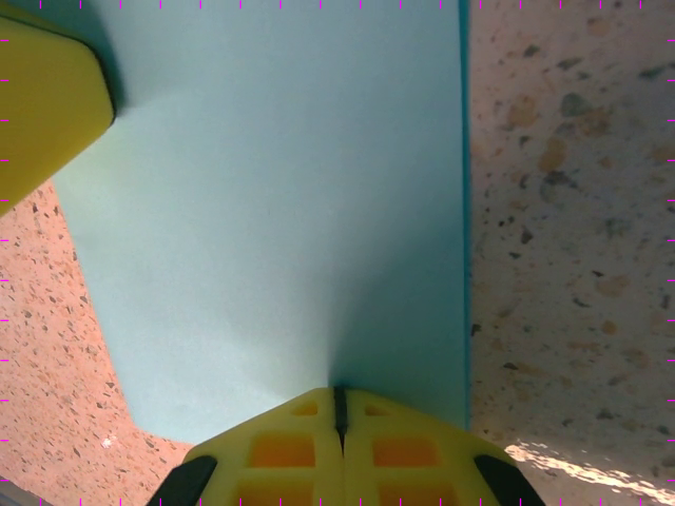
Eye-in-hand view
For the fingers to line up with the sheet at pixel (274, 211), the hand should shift 0.5 in left.
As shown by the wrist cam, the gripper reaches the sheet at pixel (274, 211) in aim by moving up.
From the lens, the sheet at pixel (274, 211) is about 3.0 in away.
